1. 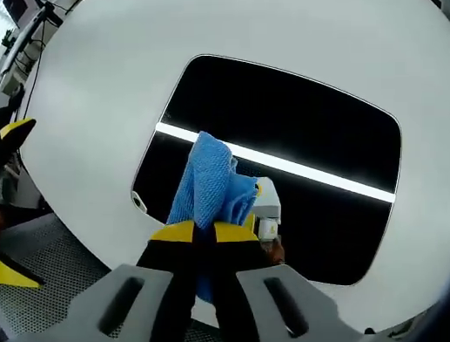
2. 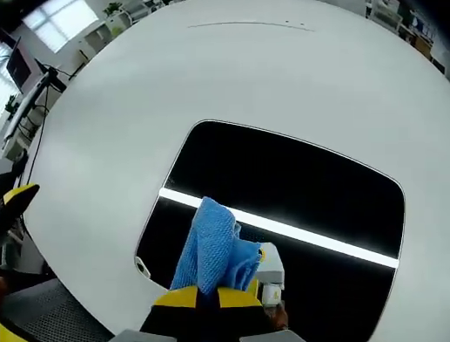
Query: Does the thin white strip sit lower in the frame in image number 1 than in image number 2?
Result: no
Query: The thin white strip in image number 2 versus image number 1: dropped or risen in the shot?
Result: dropped
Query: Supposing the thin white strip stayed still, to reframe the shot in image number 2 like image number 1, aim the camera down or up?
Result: down
